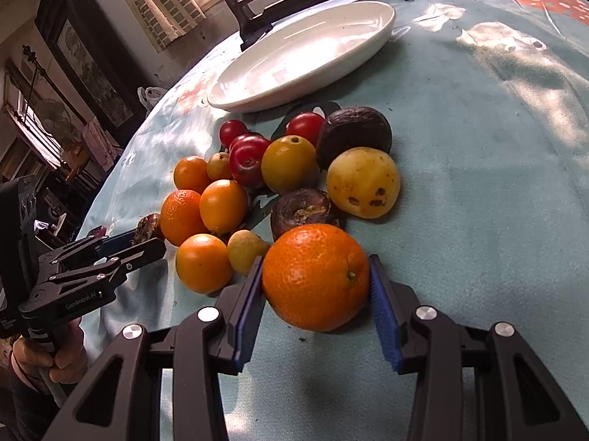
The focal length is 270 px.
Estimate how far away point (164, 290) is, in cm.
18.5
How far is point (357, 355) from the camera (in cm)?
10.4
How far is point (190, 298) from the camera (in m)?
0.168
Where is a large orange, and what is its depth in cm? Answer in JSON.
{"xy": [316, 269], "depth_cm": 9.6}
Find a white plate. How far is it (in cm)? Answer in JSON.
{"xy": [311, 52], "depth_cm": 32.2}
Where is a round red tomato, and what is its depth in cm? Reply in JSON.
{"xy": [233, 128], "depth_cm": 24.7}
